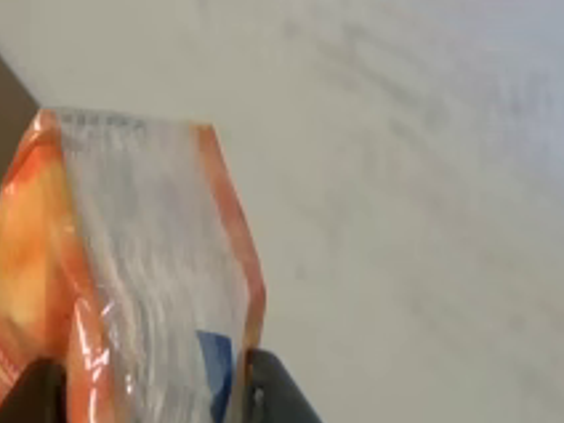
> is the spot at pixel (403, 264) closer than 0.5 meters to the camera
Yes.
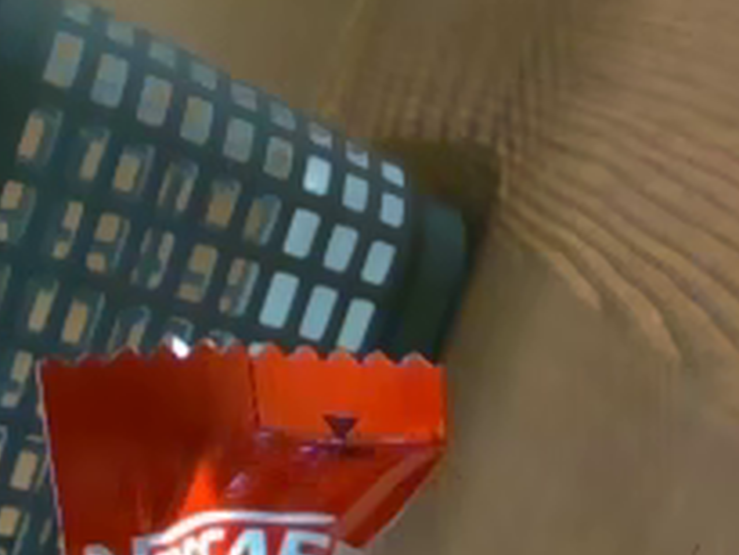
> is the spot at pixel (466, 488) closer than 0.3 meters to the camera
No.
